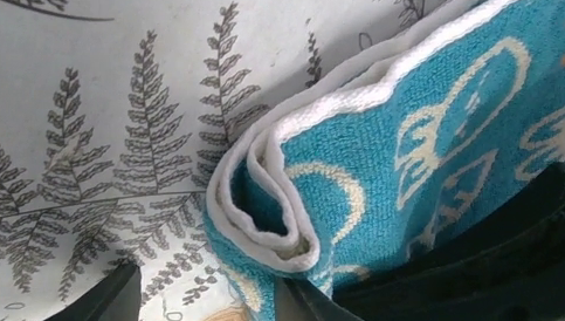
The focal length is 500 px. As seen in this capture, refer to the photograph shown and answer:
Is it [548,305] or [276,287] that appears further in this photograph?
[548,305]

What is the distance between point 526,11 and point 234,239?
0.11 meters

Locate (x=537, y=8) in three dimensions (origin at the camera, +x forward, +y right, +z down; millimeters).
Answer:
(170, 77, -46)

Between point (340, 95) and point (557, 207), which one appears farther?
point (557, 207)

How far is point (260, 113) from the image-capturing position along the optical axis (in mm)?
138

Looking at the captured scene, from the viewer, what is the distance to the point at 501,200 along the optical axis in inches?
9.55

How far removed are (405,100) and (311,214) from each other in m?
0.04

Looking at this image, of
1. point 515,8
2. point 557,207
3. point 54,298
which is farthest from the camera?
point 557,207

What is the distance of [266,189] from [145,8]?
0.182ft

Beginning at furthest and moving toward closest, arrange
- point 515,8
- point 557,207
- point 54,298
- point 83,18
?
point 557,207
point 515,8
point 54,298
point 83,18

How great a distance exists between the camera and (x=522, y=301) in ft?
0.57

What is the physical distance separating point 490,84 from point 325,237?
76mm

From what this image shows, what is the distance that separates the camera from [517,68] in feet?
0.61

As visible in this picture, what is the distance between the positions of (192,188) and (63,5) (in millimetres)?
63

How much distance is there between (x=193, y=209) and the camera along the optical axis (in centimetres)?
14.4

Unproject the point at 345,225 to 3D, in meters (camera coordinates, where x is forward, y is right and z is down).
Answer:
(0.165, 0.020, 0.021)

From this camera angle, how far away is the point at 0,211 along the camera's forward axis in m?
0.10

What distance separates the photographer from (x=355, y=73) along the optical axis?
0.15 m

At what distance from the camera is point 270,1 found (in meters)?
0.12

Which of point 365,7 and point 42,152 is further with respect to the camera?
point 365,7

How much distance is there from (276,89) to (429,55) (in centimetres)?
4.6

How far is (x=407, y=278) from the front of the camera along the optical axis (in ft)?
0.63

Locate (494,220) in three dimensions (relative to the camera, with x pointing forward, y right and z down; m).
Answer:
(0.205, 0.081, 0.024)
